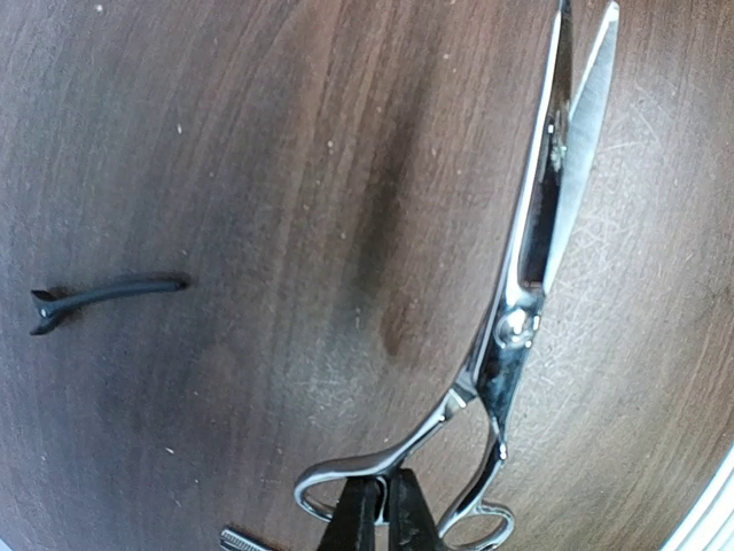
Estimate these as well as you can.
> which one is more distant the point at (x=682, y=247) or the point at (x=169, y=536)
the point at (x=169, y=536)
> From this vantage point, how far off is the point at (x=671, y=520)? In inches, please.
about 5.8 inches
> How much distance separates the camera from the point at (x=362, y=61)? In inches, please.
about 5.2 inches
